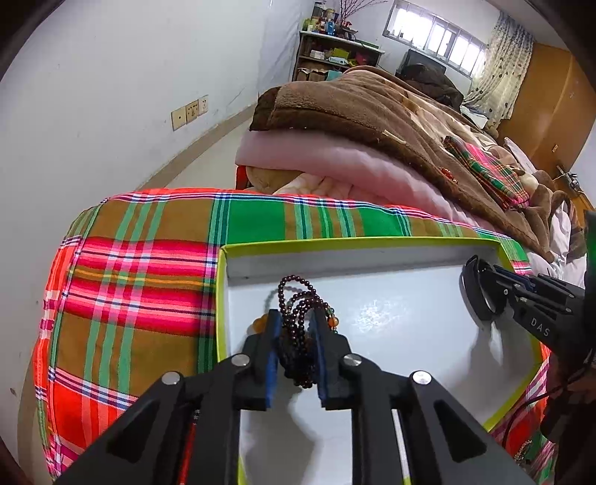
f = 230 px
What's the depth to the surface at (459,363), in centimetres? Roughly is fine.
13 centimetres.
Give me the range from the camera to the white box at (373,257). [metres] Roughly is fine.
0.15 metres.
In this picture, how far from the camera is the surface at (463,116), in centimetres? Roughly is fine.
103 centimetres.
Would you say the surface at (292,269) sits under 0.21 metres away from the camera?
Yes.
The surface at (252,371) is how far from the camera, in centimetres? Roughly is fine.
8 centimetres.
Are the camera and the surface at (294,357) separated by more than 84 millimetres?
Yes.
